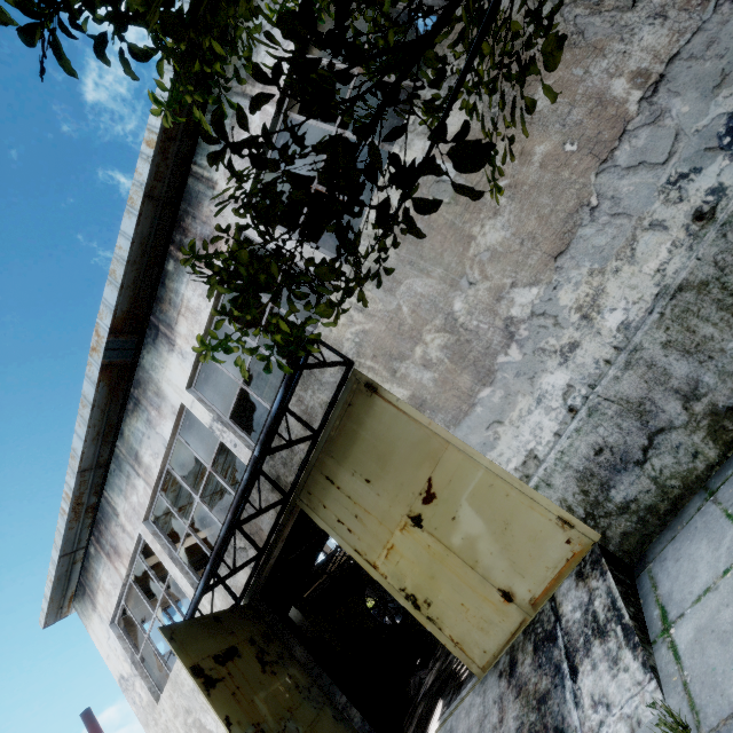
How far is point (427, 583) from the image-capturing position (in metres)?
5.57

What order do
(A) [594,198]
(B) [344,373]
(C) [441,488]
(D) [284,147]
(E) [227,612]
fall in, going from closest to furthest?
(D) [284,147] → (A) [594,198] → (C) [441,488] → (B) [344,373] → (E) [227,612]

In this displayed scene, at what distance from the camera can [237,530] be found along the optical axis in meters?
7.68

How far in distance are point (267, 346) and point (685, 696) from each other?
14.0 feet

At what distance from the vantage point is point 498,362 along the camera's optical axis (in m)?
4.91

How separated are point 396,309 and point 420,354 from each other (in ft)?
2.57

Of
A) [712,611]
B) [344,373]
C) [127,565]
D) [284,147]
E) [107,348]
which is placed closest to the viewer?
[284,147]

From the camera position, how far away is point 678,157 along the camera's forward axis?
153 inches

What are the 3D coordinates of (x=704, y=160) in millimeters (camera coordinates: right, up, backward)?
(3495, 2123, -3785)

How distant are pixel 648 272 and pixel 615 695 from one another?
4075mm

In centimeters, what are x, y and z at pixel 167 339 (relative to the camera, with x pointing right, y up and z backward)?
(-460, 62, -849)

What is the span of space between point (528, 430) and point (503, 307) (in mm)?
1635

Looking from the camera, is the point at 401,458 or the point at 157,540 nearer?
the point at 401,458

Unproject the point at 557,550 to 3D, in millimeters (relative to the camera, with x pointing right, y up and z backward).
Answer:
(2425, -2337, -4660)

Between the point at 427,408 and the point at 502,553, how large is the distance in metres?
2.20

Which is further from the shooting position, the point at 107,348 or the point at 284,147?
the point at 107,348

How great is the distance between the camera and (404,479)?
566cm

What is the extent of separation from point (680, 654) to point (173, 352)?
9.20 metres

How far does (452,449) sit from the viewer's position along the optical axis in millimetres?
5258

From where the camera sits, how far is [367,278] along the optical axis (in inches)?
143

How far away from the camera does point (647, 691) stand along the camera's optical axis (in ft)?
9.32

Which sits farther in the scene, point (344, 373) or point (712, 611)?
point (344, 373)

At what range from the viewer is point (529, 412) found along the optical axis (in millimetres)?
4750
